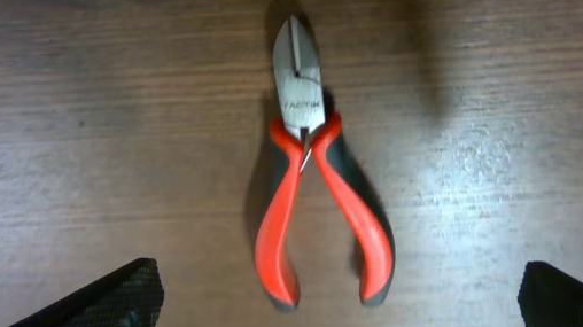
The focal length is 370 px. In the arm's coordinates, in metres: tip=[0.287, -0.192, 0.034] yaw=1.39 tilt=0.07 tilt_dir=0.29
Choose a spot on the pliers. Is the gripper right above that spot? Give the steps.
Pliers: at (303, 133)
Where the gripper would land: (336, 210)
Gap right in the picture ≈ -0.010 m
Gap up in the picture ≈ 0.026 m
Picture right, in the arm's axes = (cos(yaw), sin(yaw)) = (cos(1.39), sin(1.39)) = (0.180, 0.984)
Picture up, in the arm's axes = (-sin(yaw), cos(yaw)) = (-0.984, 0.180)
Move = gap right * picture right + gap up * picture up = -0.010 * (0.180, 0.984) + 0.026 * (-0.984, 0.180) = (-0.027, -0.005) m
Target = tip + move = (0.287, -0.192) + (-0.027, -0.005) = (0.260, -0.197) m
Distance to move = sqrt((-0.027)^2 + (-0.005)^2) = 0.027 m
Lined up (within 0.02 m)? 0.027 >= 0.02, so no
